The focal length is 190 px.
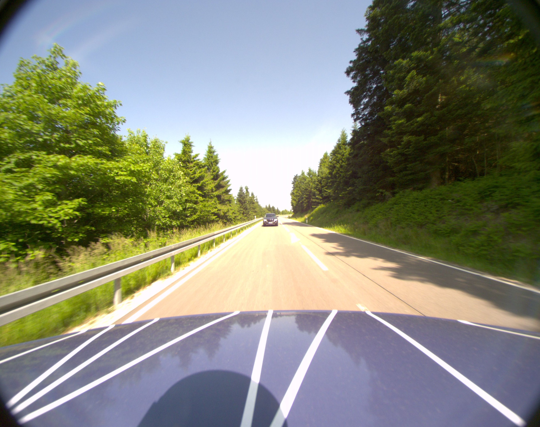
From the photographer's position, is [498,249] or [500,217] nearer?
[498,249]

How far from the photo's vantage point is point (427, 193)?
1118cm

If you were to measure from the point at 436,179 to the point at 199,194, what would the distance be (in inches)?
901

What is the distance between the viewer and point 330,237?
1253 cm

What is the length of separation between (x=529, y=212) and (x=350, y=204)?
2156 centimetres

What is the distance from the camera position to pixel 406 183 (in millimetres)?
13755

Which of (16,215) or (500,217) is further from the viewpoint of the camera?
(500,217)

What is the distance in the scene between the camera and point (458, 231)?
8.07m

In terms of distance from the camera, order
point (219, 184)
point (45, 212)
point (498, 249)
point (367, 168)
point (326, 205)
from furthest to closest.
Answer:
1. point (326, 205)
2. point (219, 184)
3. point (367, 168)
4. point (45, 212)
5. point (498, 249)

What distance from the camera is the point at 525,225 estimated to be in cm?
603

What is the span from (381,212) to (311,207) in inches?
1509

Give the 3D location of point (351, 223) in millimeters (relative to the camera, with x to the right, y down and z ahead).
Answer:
(7975, 753, 18897)

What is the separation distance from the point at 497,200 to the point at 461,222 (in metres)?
2.21

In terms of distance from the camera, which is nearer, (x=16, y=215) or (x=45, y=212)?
(x=16, y=215)

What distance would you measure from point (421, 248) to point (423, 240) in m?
1.02

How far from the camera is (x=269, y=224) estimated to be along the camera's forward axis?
948 inches

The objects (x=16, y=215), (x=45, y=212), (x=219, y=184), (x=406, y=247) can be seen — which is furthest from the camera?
(x=219, y=184)

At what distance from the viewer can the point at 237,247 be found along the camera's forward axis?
990cm

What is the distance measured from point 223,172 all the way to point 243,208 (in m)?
36.1

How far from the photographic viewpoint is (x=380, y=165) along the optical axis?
727 inches

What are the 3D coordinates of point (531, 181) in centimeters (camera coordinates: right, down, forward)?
(971, -128, 707)

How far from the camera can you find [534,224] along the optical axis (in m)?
5.96

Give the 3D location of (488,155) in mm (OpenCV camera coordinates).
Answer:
(13290, -3673, 11598)
